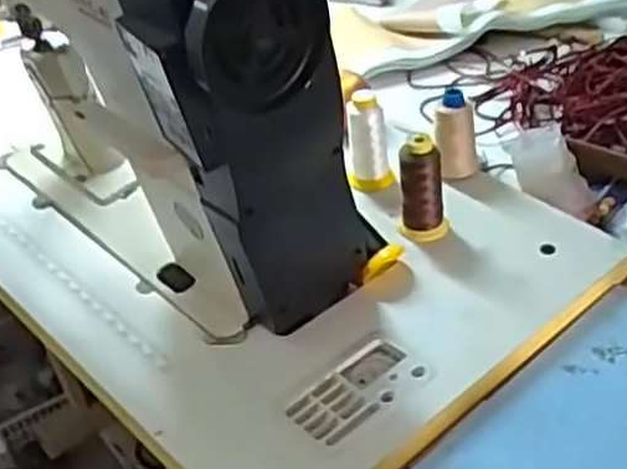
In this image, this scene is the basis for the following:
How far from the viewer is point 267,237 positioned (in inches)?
31.51

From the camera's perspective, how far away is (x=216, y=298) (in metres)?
0.96

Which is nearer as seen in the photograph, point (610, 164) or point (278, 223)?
point (278, 223)

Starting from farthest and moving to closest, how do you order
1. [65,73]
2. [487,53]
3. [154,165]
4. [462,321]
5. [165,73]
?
[487,53], [65,73], [462,321], [154,165], [165,73]

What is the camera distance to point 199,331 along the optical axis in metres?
0.93

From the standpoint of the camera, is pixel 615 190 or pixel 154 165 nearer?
pixel 154 165

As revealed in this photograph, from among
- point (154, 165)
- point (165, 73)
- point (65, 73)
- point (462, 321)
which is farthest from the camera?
point (65, 73)

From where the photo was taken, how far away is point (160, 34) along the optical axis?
0.63 metres

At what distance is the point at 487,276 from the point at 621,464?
26.7cm

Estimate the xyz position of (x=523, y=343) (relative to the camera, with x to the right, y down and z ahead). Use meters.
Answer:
(0.221, 0.114, 0.865)

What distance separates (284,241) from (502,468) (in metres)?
0.30

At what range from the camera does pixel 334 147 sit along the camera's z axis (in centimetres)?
78.5

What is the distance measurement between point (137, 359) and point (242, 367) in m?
0.12

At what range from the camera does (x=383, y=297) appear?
3.080 ft

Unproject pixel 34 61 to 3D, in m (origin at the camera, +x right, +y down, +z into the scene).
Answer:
(-0.323, -0.201, 1.064)

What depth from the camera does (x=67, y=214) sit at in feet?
3.70

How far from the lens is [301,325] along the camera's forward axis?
916 millimetres

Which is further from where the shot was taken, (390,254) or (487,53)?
(487,53)

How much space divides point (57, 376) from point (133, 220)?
884 mm

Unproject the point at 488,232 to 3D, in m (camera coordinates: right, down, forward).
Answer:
(0.211, -0.003, 1.001)

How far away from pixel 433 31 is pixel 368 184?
0.59 meters

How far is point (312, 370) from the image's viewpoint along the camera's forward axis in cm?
85.5

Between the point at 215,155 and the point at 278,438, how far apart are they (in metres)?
0.28
